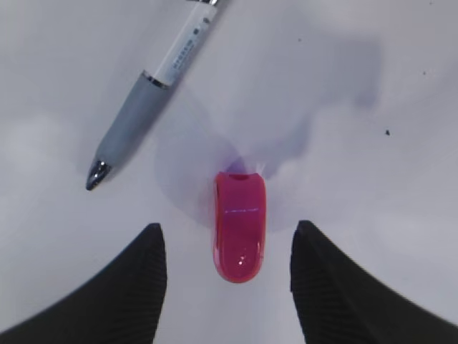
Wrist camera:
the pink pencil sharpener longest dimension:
0.041 m.
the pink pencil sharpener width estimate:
0.018 m.
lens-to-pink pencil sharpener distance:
0.131 m.
